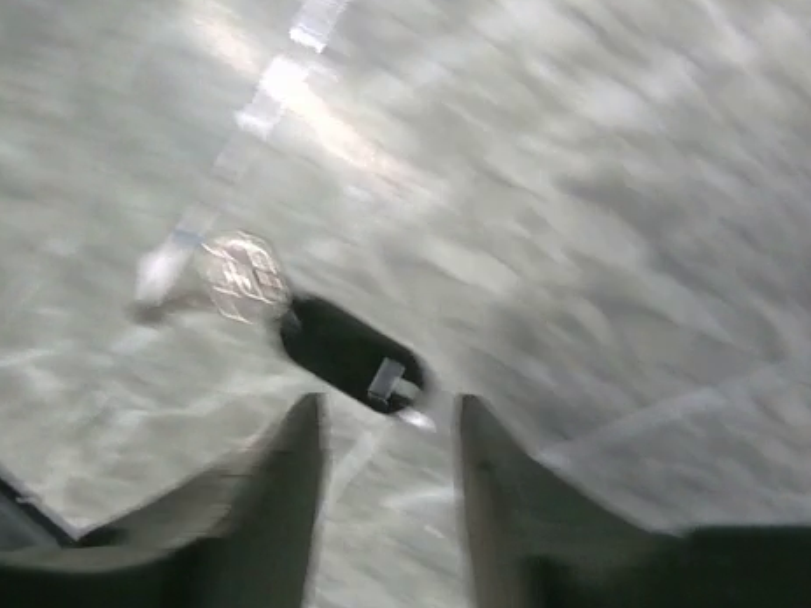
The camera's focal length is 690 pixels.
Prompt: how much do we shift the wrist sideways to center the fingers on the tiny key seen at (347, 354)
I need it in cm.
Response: 1.3 cm left

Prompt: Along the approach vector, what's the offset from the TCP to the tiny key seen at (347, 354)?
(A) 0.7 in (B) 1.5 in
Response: B

